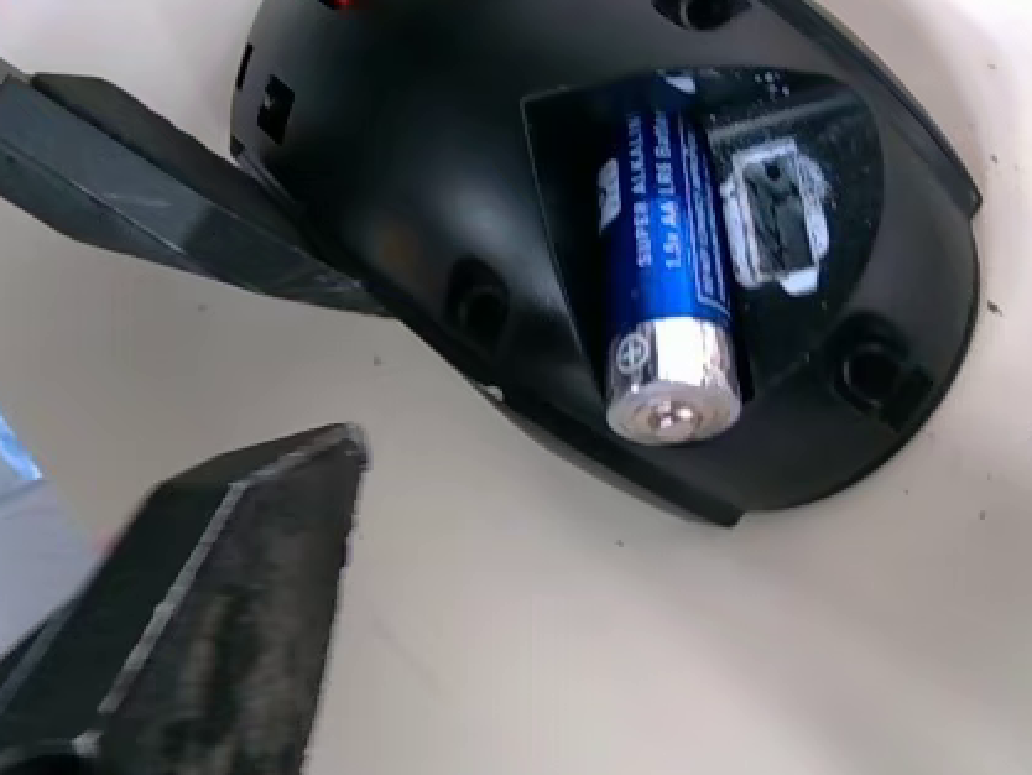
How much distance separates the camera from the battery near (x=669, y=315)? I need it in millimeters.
109 mm.

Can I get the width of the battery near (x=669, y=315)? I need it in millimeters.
14 mm.

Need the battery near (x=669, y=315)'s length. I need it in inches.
1.6 in.

